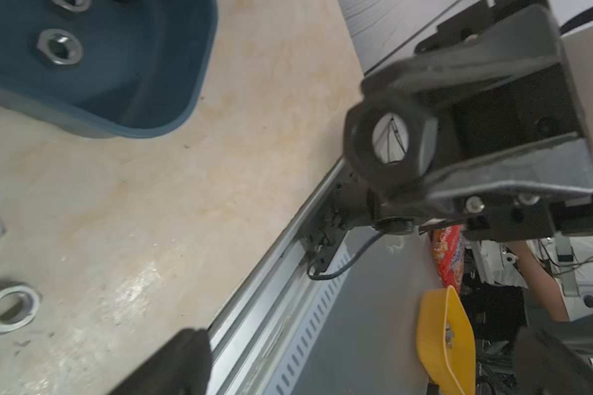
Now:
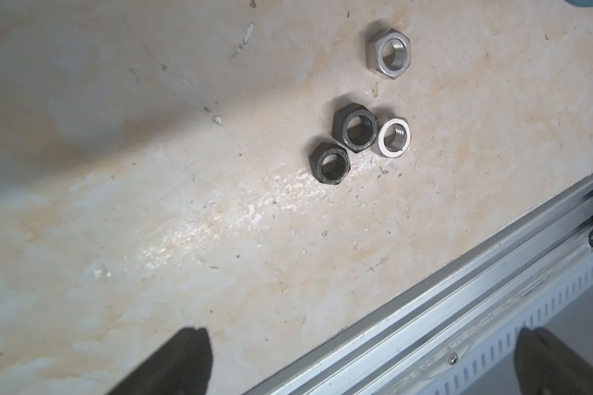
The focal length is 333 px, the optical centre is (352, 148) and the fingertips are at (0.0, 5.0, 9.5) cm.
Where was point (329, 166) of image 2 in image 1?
out of view
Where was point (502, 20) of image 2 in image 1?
[127, 149]
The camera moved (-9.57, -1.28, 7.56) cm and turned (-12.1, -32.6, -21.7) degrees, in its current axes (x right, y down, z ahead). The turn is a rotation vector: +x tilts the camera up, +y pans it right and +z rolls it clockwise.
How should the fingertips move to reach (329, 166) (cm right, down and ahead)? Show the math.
Same point in image 1: out of view, so can't triangulate
Depth by eye ≈ 19.5 cm
Right of the camera = (x - centre x) * depth / focal length = (329 - 352) * 19.5 / 333 = -1.3 cm
Down from the camera = (y - centre y) * depth / focal length = (166 - 148) * 19.5 / 333 = 1.1 cm
From the fingertips = (right, down, depth) - fingertips = (-1.3, 1.1, 19.5) - (0.0, 5.0, 9.5) = (-1.3, -3.9, 10.0) cm
Would the fingertips close on that exact spot? no
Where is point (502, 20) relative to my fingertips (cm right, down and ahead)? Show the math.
Same point in image 1: (127, 149)
Lens distortion: small
With the camera's turn undone = (127, 149) rotated by (12.1, 32.6, 21.7) degrees = (362, 44)
Disparity in x = 362 - 502 = -140 px
Pixels from centre = 362 - 352 = 10 px
Depth = (focal length * move right - pixels from centre * move ahead) / disparity = (333 * (-9.57) - 10 * 7.56) / (-140) = (-3186.81 - 75.6) / (-140) = -3262.41 / (-140) = 23.3 cm
Right of the camera ≈ 10.5 cm
Down from the camera ≈ -8.5 cm
From the fingertips = (right, down, depth) - fingertips = (10.5, -8.5, 23.3) - (0.0, 5.0, 9.5) = (10.5, -13.5, 13.8) cm
Would the fingertips close on that exact spot? no
